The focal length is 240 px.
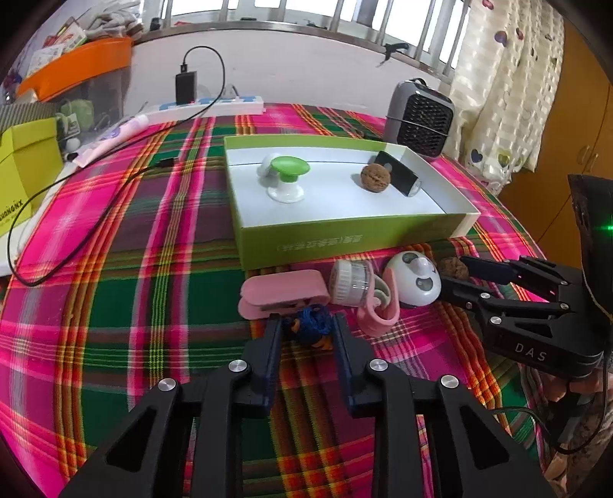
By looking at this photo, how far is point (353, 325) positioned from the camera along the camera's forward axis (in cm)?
13.5

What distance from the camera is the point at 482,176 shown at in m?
0.641

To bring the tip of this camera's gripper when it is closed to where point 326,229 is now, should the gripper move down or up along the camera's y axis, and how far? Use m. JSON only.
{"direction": "up", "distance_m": 0.053}

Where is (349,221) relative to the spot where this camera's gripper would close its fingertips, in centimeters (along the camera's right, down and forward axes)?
(2.6, -5.8, 0.9)

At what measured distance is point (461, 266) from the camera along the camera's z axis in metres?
0.155

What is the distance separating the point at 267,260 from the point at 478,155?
0.837 meters

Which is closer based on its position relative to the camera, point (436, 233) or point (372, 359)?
point (372, 359)

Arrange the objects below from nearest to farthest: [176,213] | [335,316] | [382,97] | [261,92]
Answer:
[335,316] → [176,213] → [261,92] → [382,97]

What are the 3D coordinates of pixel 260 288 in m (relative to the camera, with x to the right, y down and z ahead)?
(-0.023, 0.014, 0.115)

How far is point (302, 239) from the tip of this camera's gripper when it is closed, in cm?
4.8

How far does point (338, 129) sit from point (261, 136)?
22.4cm

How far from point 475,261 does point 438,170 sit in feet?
0.846

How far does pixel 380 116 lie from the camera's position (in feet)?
1.926

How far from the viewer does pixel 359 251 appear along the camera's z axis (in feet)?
0.558

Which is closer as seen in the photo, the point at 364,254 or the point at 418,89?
the point at 364,254

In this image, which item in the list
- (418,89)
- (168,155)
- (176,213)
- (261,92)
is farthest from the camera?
(261,92)

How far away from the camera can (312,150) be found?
24.5 centimetres

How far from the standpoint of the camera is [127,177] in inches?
7.68

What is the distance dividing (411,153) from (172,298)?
315 mm

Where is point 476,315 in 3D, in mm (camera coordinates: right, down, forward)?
(111, 36, 122)

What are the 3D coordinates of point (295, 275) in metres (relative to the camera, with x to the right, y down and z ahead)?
(-0.006, 0.008, 0.125)

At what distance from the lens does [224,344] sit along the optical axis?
4.52 inches

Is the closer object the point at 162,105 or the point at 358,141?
the point at 358,141

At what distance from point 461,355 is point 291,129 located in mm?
367

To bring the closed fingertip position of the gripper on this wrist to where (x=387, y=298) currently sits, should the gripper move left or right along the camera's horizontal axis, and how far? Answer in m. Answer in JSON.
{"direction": "right", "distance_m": 0.049}

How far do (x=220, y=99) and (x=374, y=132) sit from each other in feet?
1.024

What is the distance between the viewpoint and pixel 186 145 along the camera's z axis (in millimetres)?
254
